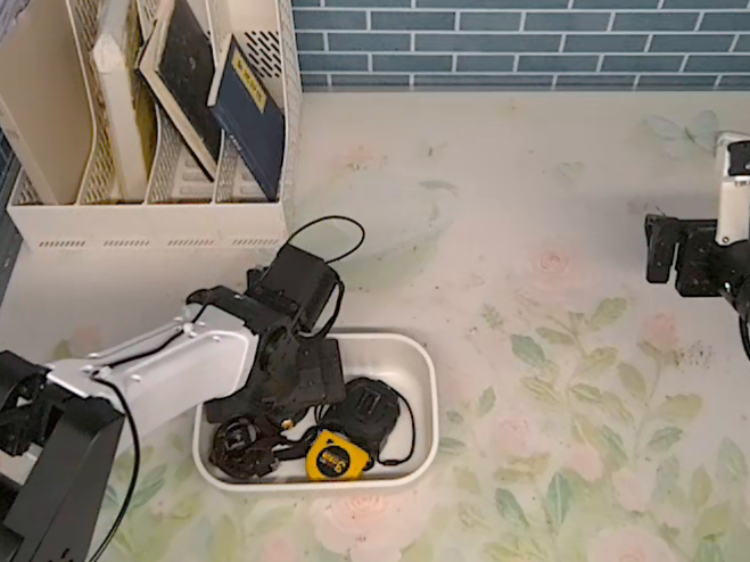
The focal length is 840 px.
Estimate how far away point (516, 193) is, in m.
1.120
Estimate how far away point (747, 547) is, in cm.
84.0
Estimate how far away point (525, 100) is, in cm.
124.9
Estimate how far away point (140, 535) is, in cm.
84.0
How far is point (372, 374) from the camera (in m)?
0.935
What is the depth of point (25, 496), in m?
0.453
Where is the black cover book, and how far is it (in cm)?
(178, 67), 100.9 cm
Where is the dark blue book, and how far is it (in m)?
(249, 113), 1.081 m
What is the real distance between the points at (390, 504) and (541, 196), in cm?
45.1
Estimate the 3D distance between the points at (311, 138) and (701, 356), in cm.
58.3
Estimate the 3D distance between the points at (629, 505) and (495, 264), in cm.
31.7
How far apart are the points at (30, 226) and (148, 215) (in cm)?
14.6
